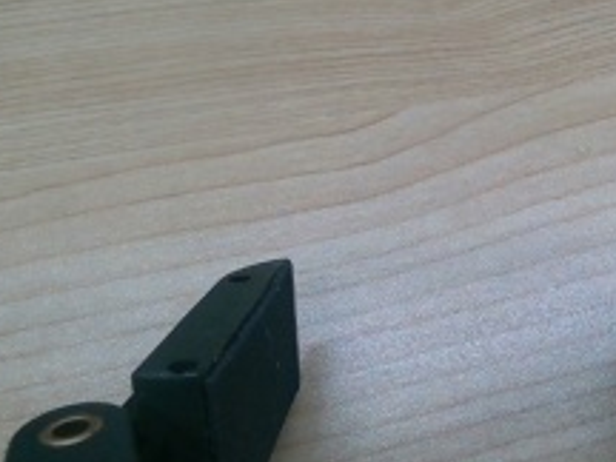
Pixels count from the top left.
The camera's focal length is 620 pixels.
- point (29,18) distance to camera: 17.2 cm
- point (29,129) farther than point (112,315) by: 2.9 cm
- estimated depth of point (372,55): 15.0 cm
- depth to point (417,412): 10.2 cm
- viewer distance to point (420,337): 10.9 cm
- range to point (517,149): 12.9 cm
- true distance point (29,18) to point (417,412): 13.9 cm
